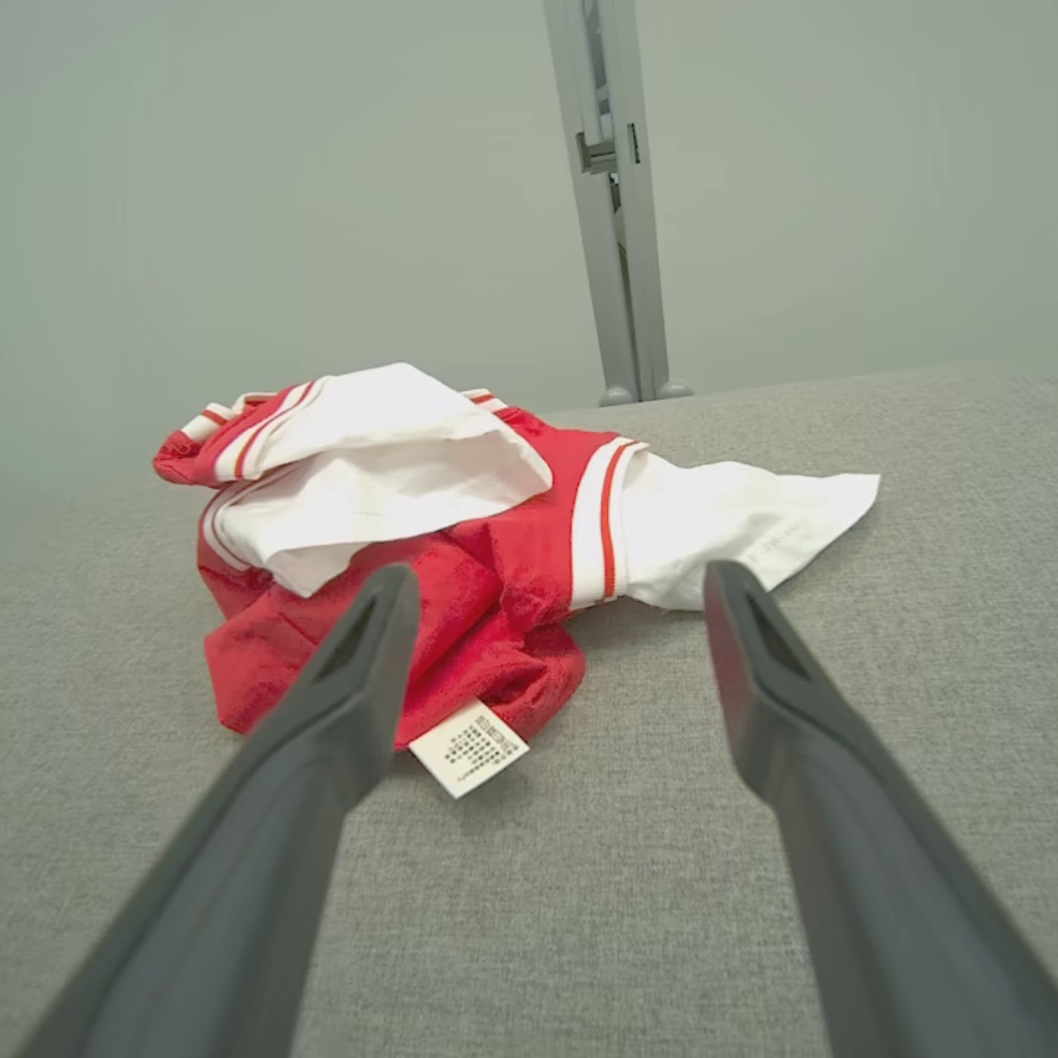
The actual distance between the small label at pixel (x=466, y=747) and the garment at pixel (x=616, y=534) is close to four inches.
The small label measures one inch across.
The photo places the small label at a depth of nine inches.
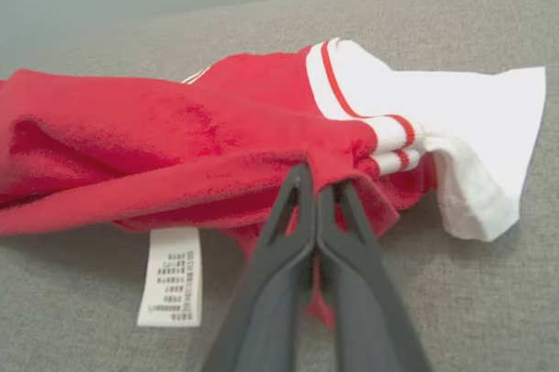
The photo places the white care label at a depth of five inches.
